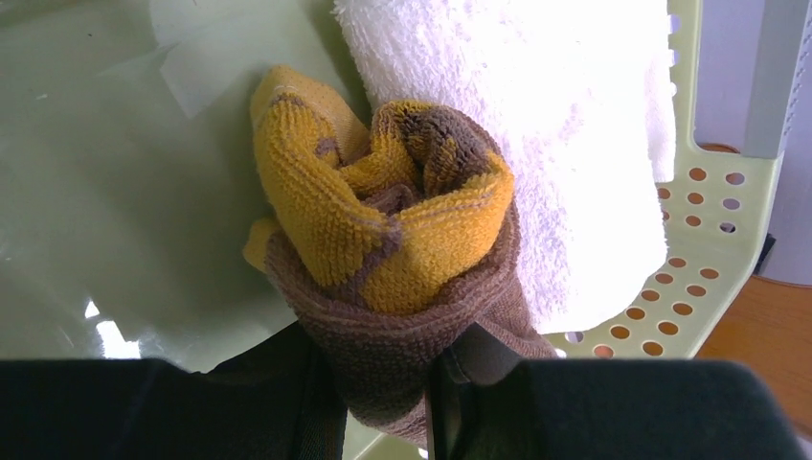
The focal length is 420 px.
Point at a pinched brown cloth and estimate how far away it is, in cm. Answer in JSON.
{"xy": [384, 248], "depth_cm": 7.7}
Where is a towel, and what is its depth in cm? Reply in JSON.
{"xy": [548, 67], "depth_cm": 12.7}
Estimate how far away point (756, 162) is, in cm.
18.7
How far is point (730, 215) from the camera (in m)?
0.206
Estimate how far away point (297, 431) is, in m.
0.061
